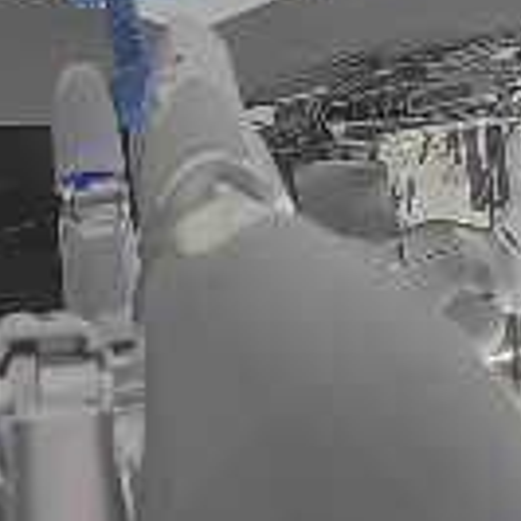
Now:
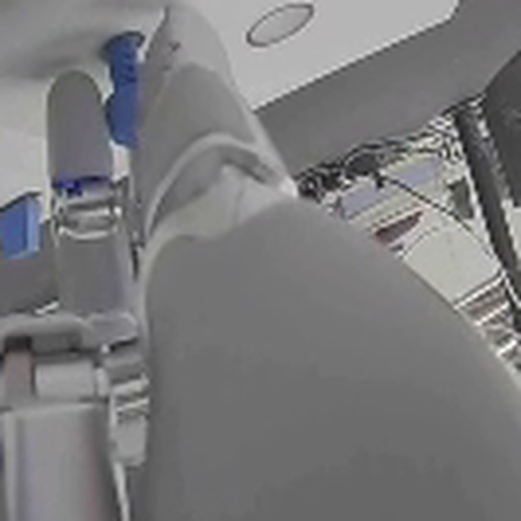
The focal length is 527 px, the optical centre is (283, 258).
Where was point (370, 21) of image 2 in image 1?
out of view
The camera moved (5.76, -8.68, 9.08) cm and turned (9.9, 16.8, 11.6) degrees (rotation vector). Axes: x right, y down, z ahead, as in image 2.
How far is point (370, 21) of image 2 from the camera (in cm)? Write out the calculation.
Same point in image 1: out of view, so can't triangulate
Depth ≈ 20.0 cm
